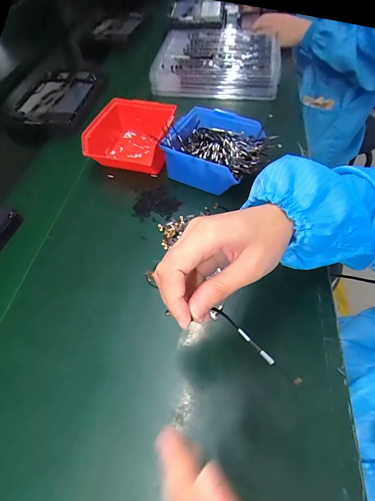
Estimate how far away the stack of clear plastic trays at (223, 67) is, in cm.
67.6
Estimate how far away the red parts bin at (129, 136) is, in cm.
48.1
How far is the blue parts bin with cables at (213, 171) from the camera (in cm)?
44.8
